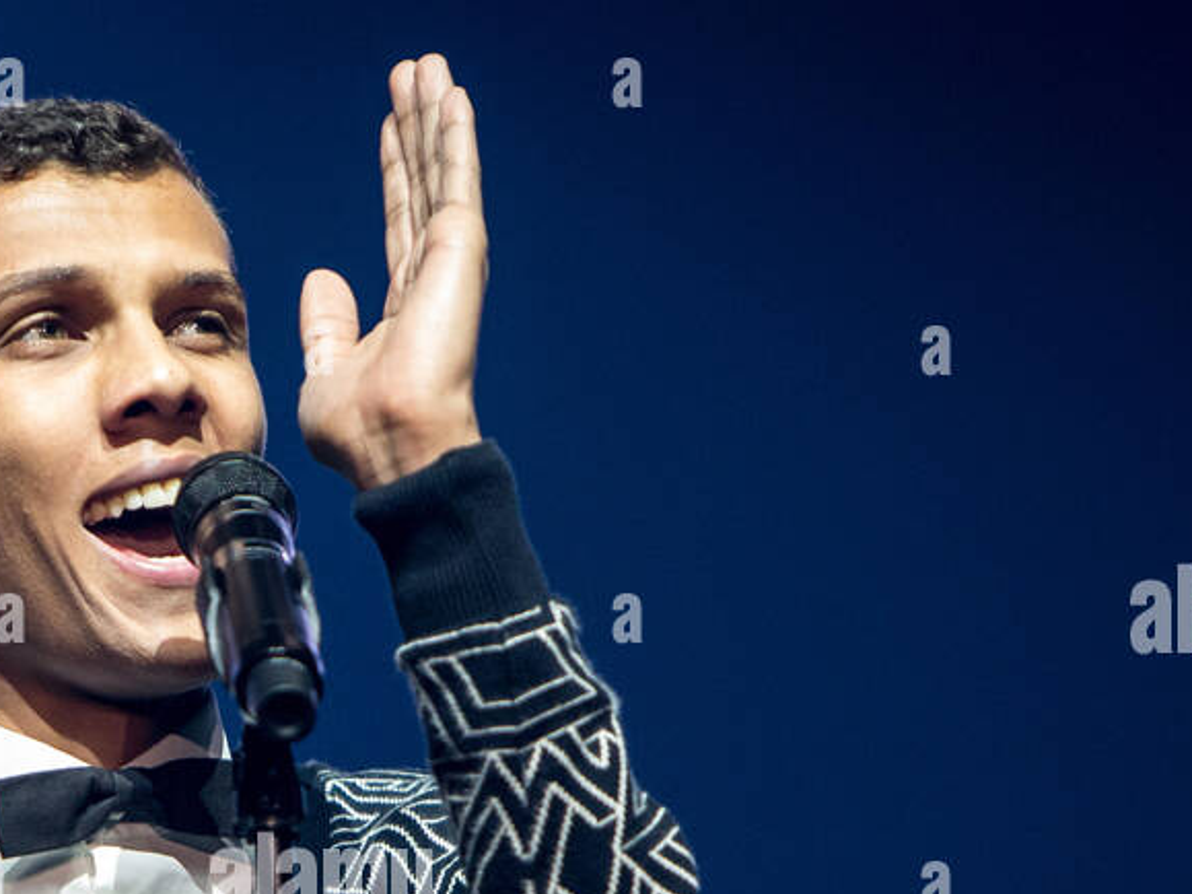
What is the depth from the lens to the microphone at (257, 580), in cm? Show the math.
Edge pixels: (224, 454), (282, 741)
True size across the view ≈ 10.7 cm
Apparent size = √((282 - 224)² + (741 - 454)²) = 293 px
Focal length ≈ 8690 px
Depth = focal length × true size / apparent size = 8690 × 10.7 / 293 = 317.3 cm
